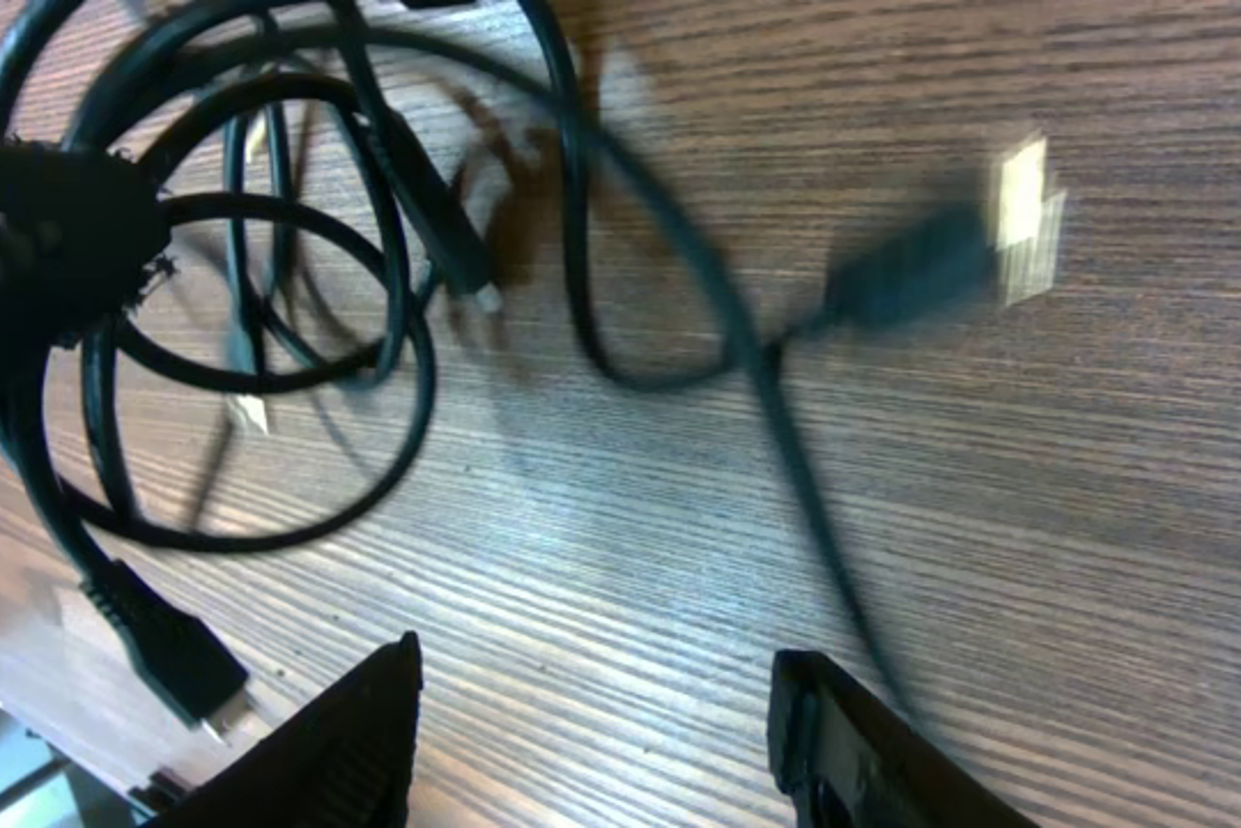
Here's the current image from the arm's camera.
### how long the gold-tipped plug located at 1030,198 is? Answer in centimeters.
3 cm.

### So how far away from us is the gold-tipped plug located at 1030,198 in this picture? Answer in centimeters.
13 cm.

